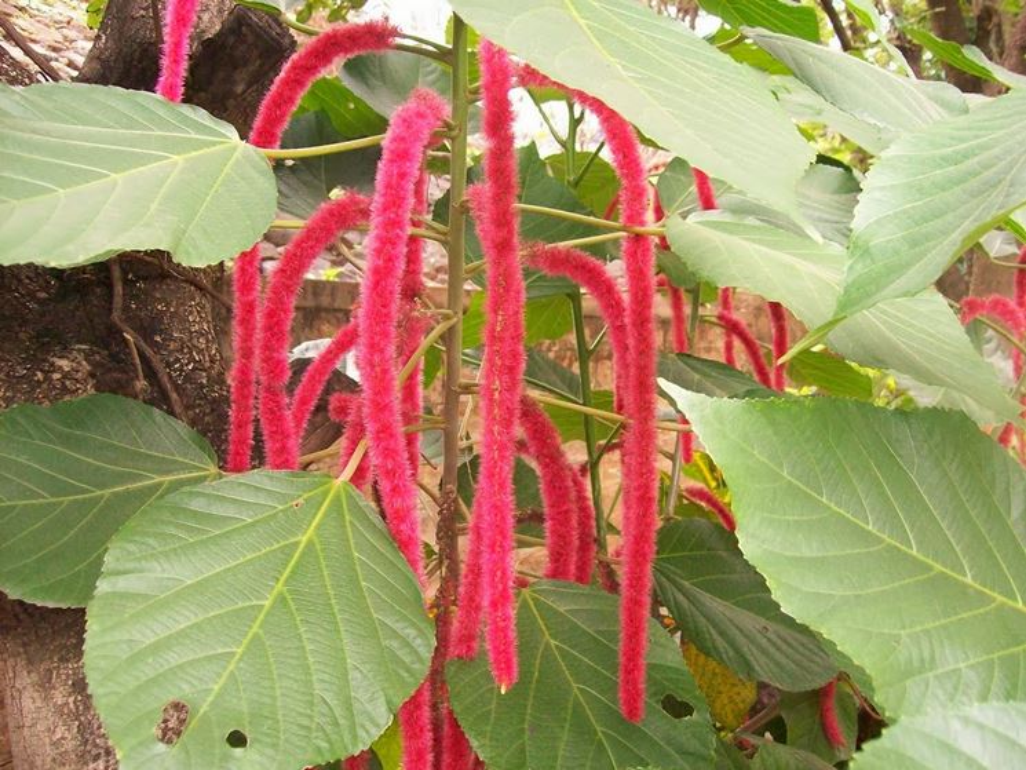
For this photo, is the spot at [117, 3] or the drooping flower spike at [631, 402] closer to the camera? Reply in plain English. Measured from the camera, the closer of the spot at [117, 3] and the drooping flower spike at [631, 402] is the drooping flower spike at [631, 402].
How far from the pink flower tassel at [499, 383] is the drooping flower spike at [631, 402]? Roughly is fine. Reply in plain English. The actual distance between the drooping flower spike at [631, 402] and the pink flower tassel at [499, 383] is close to 3 inches.
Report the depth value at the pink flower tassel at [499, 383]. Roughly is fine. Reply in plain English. Seen from the camera, the pink flower tassel at [499, 383] lies at a depth of 26 inches.
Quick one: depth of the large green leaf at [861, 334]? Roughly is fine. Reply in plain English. The large green leaf at [861, 334] lies at roughly 30 inches from the camera.
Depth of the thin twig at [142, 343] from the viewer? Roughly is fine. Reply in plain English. The picture puts the thin twig at [142, 343] at a depth of 35 inches.
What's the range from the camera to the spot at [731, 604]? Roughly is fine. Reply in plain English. The spot at [731, 604] lies at roughly 37 inches from the camera.
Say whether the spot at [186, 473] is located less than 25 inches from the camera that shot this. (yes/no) no
